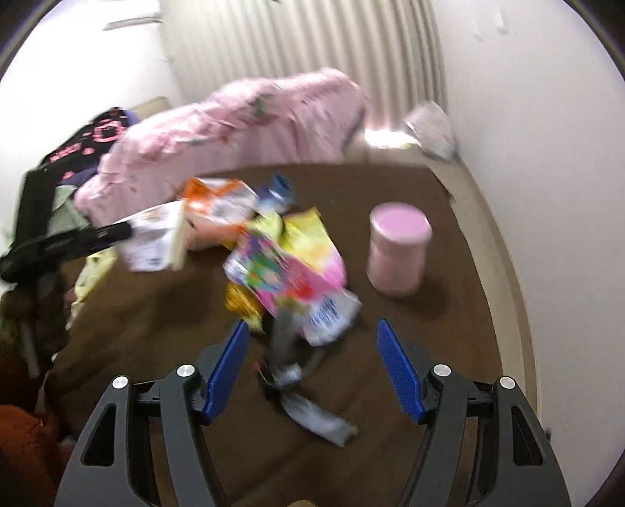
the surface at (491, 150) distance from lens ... 31.8 in
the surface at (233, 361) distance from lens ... 3.5 in
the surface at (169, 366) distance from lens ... 7.2 in
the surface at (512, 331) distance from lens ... 21.9 in
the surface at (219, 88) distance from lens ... 78.8 in
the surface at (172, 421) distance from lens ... 1.9 in
